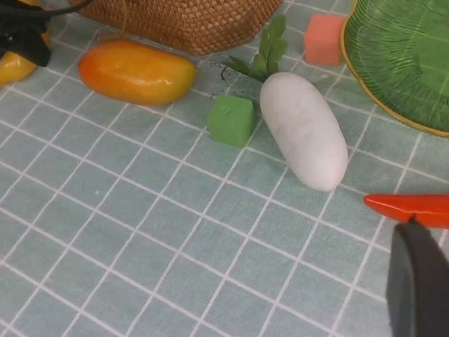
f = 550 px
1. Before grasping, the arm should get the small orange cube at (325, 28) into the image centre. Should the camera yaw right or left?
Right
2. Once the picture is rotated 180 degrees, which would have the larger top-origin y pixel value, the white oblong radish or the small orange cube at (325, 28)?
The small orange cube
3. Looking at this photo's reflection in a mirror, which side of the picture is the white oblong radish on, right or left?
Left
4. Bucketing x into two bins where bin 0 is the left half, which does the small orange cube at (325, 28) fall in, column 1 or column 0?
Column 1
